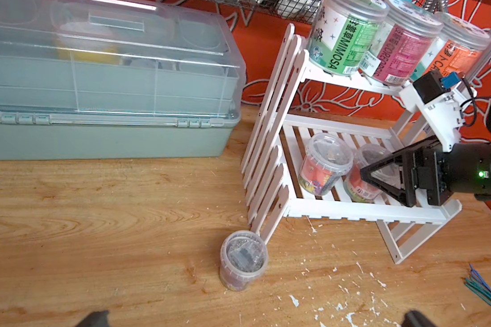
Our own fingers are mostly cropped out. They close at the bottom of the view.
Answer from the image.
What's the left-right and up-down distance between where the gripper is pointing and the container at (351, 11) (centimetres)? No need to be exact.

Right 12 cm; up 7 cm

Robot, how far forward along the gripper's pointing direction is the container at (351, 11) from your fingertips (centimetres)? No need to be exact.

32 cm

